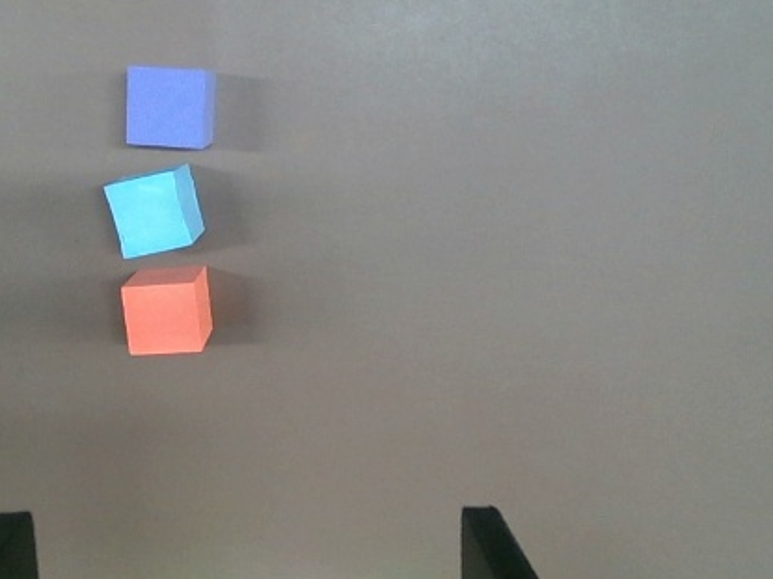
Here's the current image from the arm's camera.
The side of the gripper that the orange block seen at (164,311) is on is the left.
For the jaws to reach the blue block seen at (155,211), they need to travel 98 mm left, 49 mm up and 419 mm forward.
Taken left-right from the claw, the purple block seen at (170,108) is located 82 mm left.
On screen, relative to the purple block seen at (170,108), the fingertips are lower.
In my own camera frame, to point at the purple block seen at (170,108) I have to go up.
